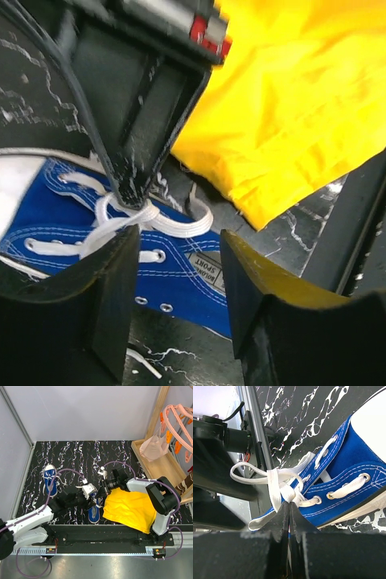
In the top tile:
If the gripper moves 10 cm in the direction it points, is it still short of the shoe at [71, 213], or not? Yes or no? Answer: no
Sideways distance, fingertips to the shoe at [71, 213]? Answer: The lateral shift required before the jaws line up with the shoe at [71, 213] is 7.5 cm left.
